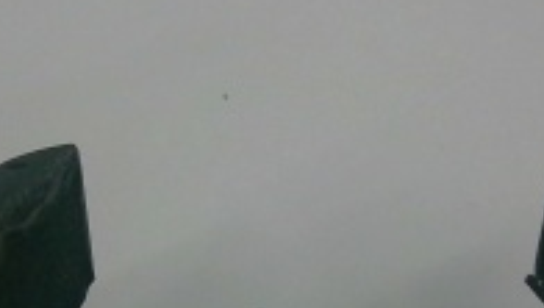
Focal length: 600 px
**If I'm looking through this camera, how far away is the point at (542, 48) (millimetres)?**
203 millimetres

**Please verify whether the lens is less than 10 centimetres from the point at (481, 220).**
no

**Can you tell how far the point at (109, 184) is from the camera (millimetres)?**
175 millimetres

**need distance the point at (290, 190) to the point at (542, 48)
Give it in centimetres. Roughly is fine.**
10 centimetres

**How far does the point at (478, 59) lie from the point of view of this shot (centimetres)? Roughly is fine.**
20 centimetres

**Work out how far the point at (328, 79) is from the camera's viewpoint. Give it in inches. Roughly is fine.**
8 inches

